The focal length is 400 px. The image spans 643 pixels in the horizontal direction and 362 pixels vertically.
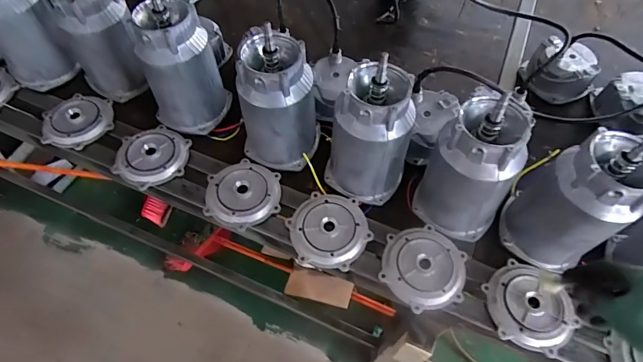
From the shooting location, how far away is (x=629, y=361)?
1.811 feet

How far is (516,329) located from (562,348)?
0.068 meters

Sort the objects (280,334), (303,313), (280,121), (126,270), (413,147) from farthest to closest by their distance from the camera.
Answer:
(126,270), (280,334), (303,313), (413,147), (280,121)

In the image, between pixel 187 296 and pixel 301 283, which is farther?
pixel 187 296

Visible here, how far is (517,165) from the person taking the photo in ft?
1.717

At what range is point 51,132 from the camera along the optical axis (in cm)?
75.9

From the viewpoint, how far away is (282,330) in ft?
4.430

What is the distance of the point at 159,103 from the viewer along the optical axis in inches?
28.90

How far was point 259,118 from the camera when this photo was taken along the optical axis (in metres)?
0.629

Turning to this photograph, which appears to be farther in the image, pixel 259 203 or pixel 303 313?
pixel 303 313

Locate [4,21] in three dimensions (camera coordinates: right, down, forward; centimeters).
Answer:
(-57.8, -29.0, 72.3)

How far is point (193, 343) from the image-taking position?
4.506 ft

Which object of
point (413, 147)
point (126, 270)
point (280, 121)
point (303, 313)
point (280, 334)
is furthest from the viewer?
point (126, 270)

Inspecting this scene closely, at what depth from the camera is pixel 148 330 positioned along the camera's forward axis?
54.91 inches

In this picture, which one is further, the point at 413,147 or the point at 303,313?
the point at 303,313

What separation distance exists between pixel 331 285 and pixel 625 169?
0.905 meters

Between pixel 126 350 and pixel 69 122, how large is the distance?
0.929 metres

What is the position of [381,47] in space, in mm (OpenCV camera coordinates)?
(140, -314, 931)

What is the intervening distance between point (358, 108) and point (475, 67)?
1.579ft

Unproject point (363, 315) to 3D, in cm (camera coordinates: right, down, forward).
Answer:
(14.2, 45.2, 132.9)

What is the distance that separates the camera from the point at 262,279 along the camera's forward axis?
54.44 inches

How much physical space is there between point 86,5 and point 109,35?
0.061 metres

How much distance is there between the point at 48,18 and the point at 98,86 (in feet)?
0.467
